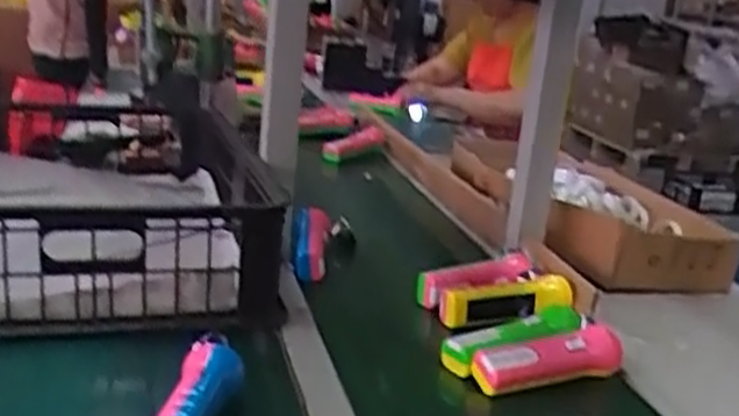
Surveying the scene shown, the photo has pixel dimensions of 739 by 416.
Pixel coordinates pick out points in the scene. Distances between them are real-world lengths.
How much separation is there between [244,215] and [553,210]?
0.50 metres

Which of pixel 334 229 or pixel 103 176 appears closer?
pixel 334 229

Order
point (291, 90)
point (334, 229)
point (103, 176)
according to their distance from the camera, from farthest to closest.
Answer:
point (103, 176) > point (334, 229) > point (291, 90)

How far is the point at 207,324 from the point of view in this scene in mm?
924

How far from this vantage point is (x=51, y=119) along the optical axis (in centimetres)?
148.3

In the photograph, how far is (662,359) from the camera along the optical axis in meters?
1.00

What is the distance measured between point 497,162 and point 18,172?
815 mm

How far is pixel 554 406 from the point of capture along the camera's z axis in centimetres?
88.8

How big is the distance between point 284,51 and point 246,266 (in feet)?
0.89

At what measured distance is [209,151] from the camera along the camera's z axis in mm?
1392

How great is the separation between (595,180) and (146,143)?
0.78m

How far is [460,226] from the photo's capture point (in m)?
1.46

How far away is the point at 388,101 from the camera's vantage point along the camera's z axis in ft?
8.46

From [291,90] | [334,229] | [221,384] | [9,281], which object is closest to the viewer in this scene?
[221,384]

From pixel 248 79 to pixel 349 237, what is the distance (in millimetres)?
1372

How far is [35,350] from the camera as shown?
0.88 metres

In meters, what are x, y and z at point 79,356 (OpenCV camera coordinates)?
(-0.289, 0.148, 0.880)

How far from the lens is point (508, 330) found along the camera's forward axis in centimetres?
93.5

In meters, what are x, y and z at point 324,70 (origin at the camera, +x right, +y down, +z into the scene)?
(-0.147, -0.450, 2.931)

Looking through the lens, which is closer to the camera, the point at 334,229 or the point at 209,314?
the point at 209,314

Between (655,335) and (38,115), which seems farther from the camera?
(38,115)

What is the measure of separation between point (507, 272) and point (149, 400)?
497 mm

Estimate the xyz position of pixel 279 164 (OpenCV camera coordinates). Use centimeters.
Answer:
(-11.2, -5.4, 111.2)
